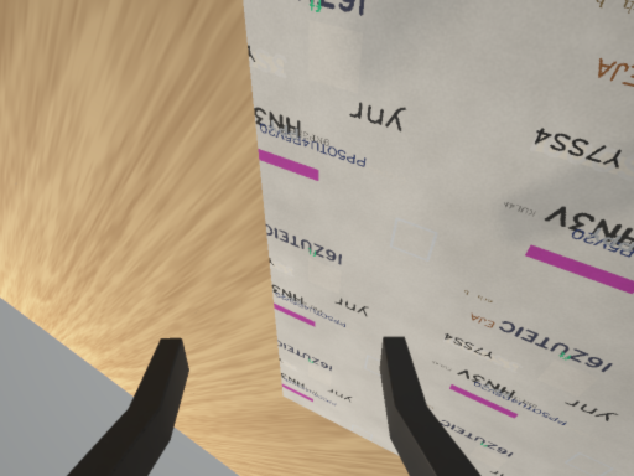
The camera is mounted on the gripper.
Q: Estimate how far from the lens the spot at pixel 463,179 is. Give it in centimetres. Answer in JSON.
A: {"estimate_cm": 13}
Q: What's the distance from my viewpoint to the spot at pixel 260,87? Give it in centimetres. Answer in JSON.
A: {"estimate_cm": 14}
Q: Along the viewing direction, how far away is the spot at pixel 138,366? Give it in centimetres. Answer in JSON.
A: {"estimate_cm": 47}
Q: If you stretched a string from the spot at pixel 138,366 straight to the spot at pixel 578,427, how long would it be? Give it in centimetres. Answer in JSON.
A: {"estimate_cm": 41}
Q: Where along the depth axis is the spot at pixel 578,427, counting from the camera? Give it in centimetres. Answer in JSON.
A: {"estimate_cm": 19}
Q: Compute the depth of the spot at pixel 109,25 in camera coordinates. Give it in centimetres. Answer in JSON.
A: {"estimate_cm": 16}
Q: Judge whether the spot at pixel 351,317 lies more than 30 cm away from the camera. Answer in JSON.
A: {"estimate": false}
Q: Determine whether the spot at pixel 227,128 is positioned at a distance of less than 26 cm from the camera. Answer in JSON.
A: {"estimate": true}
